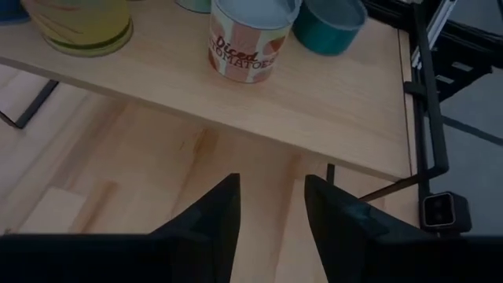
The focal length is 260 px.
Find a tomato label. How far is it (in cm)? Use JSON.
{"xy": [247, 39], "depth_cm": 18.3}
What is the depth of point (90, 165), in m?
0.302
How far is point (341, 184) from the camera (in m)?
0.364
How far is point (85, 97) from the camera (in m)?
0.340
